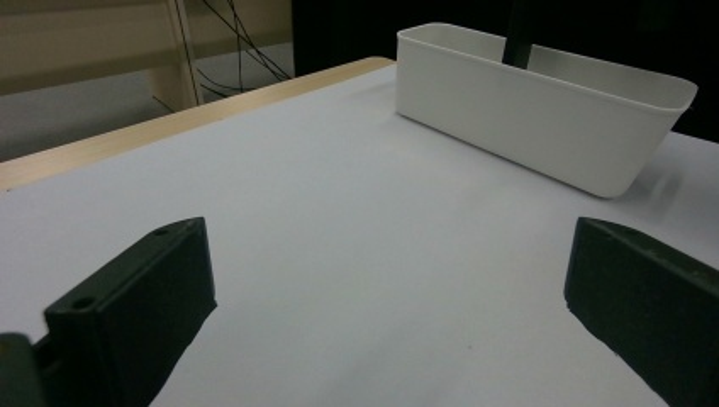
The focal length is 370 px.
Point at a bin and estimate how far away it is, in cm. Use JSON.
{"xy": [528, 111], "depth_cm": 34.6}
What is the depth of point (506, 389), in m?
0.201
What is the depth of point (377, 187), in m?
0.343
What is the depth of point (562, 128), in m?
0.332
